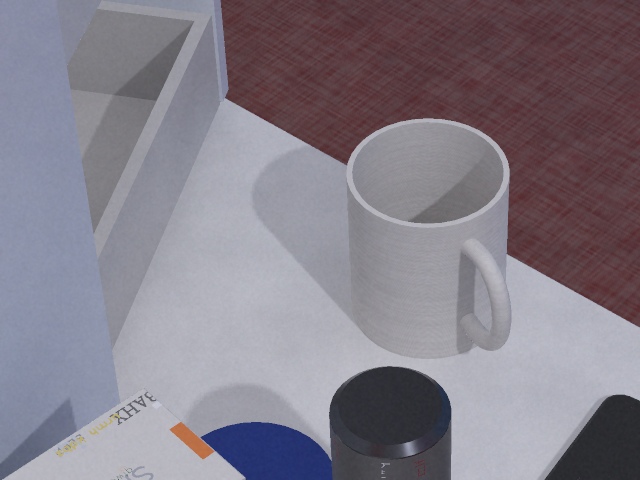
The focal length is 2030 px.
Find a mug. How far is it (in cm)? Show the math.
Pixel: (432, 264)
Edges: (427, 118), (430, 358)
Span in the image = sqrt((430 - 427)^2 + (358 - 118)^2) = 240 px
Real span: about 12.7 cm
Depth = focal length * real span / span in the image = 2030 * 12.7 / 240 = 107.4 cm
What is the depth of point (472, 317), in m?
1.061
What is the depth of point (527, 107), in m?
2.526
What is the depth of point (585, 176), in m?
2.431
